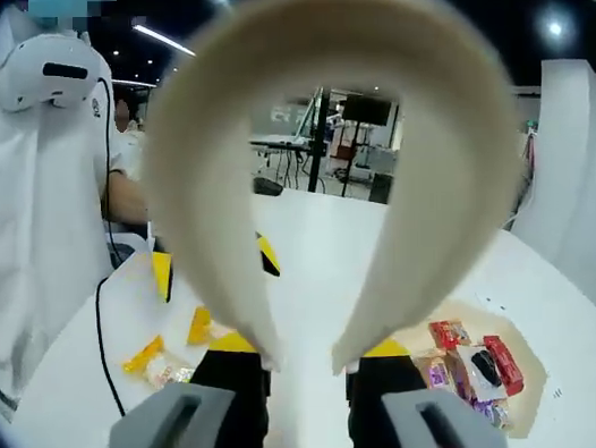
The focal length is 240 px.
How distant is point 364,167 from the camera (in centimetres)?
386.6

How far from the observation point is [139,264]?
280mm

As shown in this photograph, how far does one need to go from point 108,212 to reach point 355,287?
1.450ft

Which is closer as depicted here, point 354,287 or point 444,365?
point 444,365

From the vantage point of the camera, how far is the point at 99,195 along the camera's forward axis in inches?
11.53

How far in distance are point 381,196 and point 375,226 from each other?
7.643ft

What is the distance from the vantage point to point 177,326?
0.207 meters

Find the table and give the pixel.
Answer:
(563, 313)

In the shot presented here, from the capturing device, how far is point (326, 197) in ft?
2.286

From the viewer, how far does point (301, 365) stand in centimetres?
19.5

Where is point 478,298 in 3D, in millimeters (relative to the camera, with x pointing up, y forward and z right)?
(-132, 314, 313)

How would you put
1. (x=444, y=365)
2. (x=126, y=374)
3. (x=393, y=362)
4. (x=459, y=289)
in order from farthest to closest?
1. (x=459, y=289)
2. (x=444, y=365)
3. (x=126, y=374)
4. (x=393, y=362)

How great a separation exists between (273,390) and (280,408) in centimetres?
1.9

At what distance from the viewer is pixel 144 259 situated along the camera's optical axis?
29.3cm

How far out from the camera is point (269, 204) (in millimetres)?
572

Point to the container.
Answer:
(529, 381)

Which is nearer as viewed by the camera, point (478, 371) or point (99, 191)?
point (478, 371)

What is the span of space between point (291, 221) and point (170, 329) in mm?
339

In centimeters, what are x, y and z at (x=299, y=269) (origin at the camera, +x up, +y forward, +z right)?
(-6.6, 34.3, 0.2)
